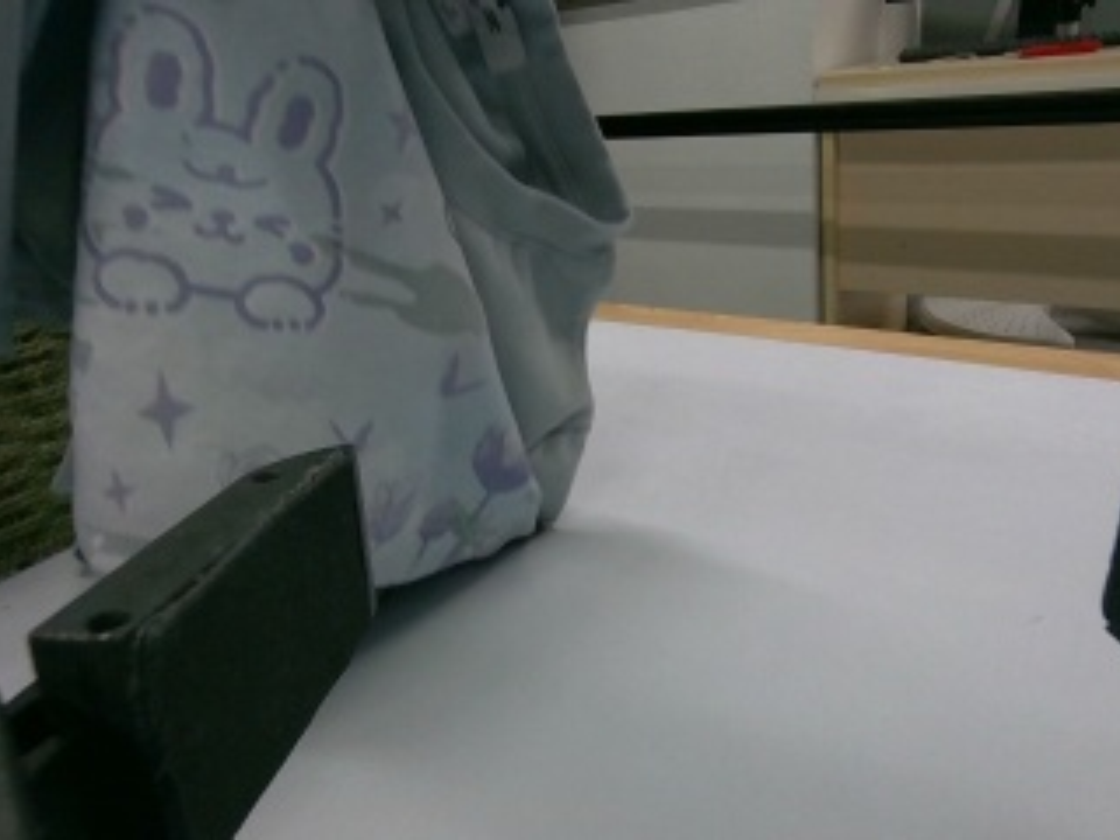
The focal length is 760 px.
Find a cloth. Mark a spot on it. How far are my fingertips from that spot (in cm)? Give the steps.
Where the fingertips would meet: pixel (726, 478), depth ≈ 11.2 cm
Cloth: pixel (355, 208), depth ≈ 22.3 cm
Forward = object depth - fingertip depth = 22.3 - 11.2 = 11.1 cm
Right of the fingertips ≈ -10.0 cm
Down from the fingertips ≈ -7.1 cm
Straight-line distance = √(forward² + right² + down²) = √(11.1² + (-10.0)² + (-7.1)²) = 16.5 cm
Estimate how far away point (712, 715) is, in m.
0.231
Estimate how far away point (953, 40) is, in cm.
190.4
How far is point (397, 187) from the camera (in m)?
0.229
